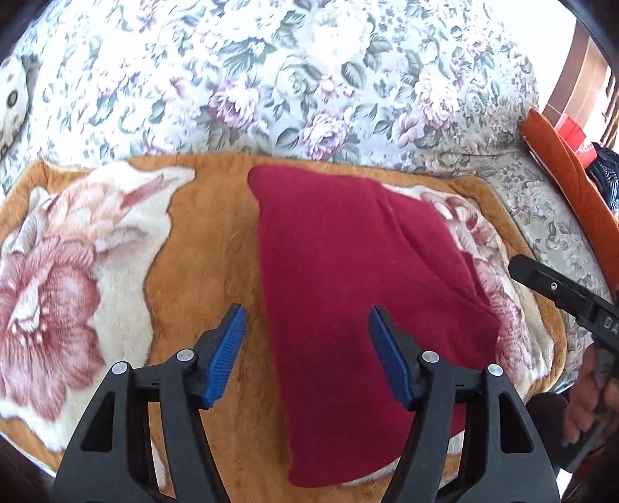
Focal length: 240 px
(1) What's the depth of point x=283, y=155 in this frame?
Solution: I'd say 37.2 cm.
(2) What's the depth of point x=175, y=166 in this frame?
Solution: I'd say 31.0 cm.
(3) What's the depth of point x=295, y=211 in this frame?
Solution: I'd say 18.5 cm.
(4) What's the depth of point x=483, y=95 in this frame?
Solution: I'd say 33.5 cm.
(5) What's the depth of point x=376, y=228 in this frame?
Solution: I'd say 19.2 cm.
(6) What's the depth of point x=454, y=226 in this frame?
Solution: I'd say 32.6 cm.
